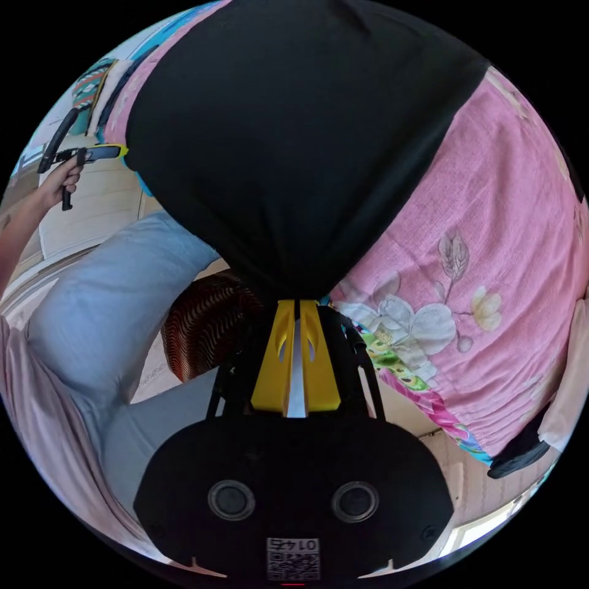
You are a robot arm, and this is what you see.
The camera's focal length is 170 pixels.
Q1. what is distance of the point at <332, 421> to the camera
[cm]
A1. Roughly 4.8 cm.

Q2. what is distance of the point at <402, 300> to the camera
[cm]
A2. Roughly 11.7 cm.

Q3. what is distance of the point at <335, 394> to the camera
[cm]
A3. Roughly 6.1 cm.

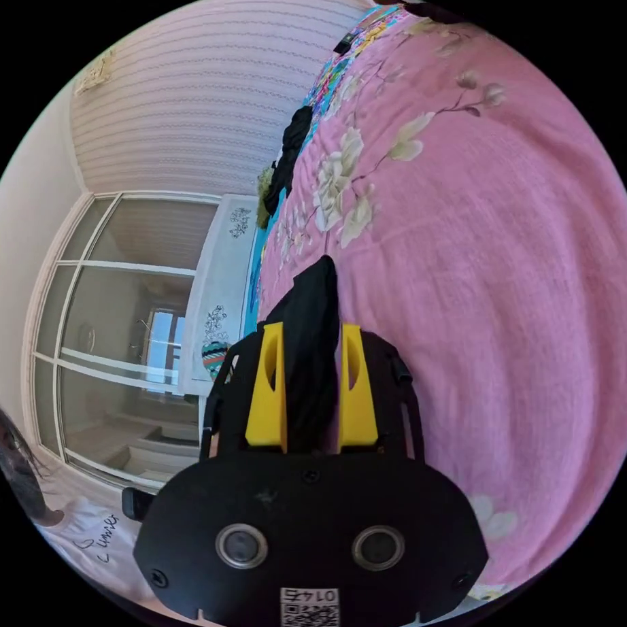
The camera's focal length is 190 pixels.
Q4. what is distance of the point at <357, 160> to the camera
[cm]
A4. Roughly 20.8 cm.

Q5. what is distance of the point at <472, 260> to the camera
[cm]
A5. Roughly 7.5 cm.

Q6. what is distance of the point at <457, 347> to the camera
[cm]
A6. Roughly 8.1 cm.

